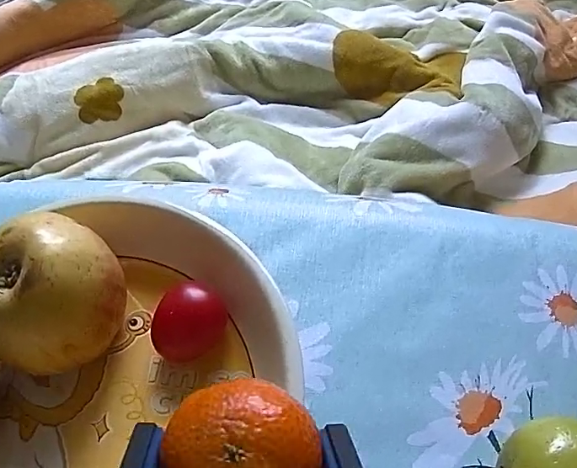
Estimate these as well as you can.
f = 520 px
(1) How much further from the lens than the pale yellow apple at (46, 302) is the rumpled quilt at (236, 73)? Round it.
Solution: Relative to the camera, the rumpled quilt at (236, 73) is deeper than the pale yellow apple at (46, 302) by 18 in.
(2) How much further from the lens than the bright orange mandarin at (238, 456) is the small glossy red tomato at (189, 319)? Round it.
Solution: Relative to the camera, the small glossy red tomato at (189, 319) is deeper than the bright orange mandarin at (238, 456) by 4 in.
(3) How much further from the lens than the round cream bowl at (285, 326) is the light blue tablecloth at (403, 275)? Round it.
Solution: Relative to the camera, the light blue tablecloth at (403, 275) is deeper than the round cream bowl at (285, 326) by 2 in.
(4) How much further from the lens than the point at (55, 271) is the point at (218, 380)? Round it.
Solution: Relative to the camera, the point at (218, 380) is deeper than the point at (55, 271) by 1 in.
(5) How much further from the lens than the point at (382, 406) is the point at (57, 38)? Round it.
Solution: Relative to the camera, the point at (57, 38) is deeper than the point at (382, 406) by 19 in.
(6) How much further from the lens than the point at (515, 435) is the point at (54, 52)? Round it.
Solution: Relative to the camera, the point at (54, 52) is deeper than the point at (515, 435) by 20 in.
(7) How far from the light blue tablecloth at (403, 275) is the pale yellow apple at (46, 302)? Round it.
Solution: The actual distance between the pale yellow apple at (46, 302) and the light blue tablecloth at (403, 275) is close to 6 in.
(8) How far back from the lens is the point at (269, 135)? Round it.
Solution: The range from the camera to the point at (269, 135) is 23 in.
